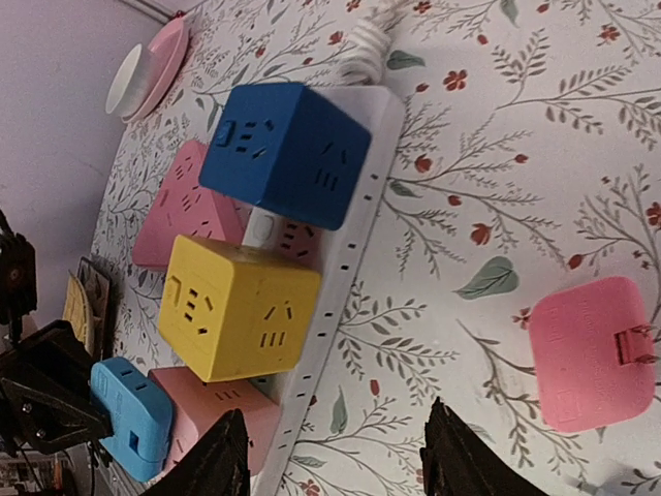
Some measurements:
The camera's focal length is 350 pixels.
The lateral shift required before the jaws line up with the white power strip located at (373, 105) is 2.3 centimetres right.
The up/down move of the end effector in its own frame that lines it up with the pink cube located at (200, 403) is 5.7 centimetres down.
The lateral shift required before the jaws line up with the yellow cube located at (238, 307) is 4.1 centimetres left.
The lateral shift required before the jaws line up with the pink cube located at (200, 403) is 7.0 centimetres left.
